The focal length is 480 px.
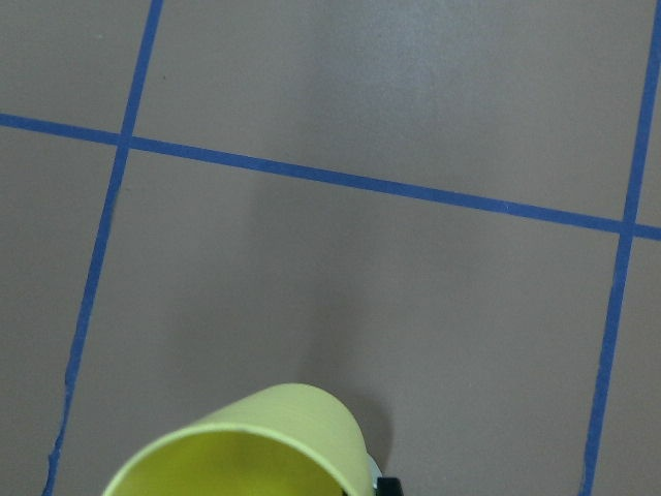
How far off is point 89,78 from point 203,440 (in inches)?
13.48

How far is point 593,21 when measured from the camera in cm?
37.3

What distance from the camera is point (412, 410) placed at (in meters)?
0.362

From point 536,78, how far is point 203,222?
28.5cm

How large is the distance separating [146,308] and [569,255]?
33.0 cm

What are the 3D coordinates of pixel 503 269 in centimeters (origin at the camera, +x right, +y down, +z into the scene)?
(13.2, 1.8, 36.5)

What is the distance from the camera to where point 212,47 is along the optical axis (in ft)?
1.259

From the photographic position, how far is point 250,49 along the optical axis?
0.383 meters

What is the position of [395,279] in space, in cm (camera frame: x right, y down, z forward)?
(5.0, 2.6, 36.8)

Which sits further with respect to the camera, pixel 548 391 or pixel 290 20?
pixel 290 20

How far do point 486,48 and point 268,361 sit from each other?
0.981ft

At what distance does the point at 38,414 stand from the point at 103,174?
19.6 centimetres

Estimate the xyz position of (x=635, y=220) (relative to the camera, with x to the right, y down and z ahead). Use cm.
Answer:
(23.3, -2.0, 36.3)

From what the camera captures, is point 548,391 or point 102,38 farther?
point 102,38

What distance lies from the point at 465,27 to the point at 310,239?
0.208 m

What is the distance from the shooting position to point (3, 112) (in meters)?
0.388

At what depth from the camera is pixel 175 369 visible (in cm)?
37.0

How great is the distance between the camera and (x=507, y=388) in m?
0.360

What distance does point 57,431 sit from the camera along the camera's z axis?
0.371m

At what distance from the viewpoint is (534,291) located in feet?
1.193
